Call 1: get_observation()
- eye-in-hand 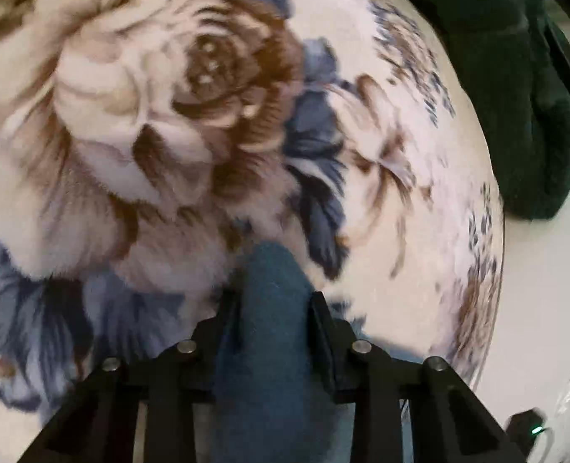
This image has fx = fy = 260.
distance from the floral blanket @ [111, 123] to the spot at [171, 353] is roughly 9.8 cm
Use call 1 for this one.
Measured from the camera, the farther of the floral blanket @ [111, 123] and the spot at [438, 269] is the spot at [438, 269].
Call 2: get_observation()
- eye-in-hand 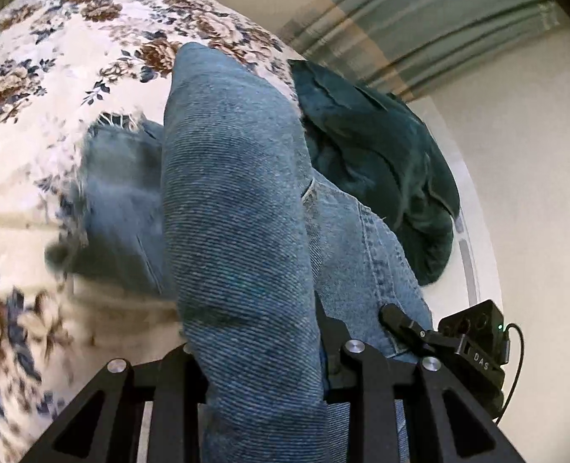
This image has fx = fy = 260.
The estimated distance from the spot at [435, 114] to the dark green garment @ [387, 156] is 98.9 cm.
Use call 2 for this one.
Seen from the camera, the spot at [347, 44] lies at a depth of 109.1 cm.
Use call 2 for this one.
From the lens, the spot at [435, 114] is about 122.0 cm away.
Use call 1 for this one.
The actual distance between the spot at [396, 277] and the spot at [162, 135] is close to 17.7 cm.
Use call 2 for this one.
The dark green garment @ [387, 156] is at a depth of 62.8 cm.
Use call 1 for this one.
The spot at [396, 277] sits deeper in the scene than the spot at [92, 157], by 9.6 cm.
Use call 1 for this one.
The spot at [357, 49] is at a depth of 17.3 cm.
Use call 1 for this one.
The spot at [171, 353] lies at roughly 6.5 cm from the camera.
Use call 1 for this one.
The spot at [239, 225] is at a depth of 11.6 cm.
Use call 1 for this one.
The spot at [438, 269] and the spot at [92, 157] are 27.8 cm apart.
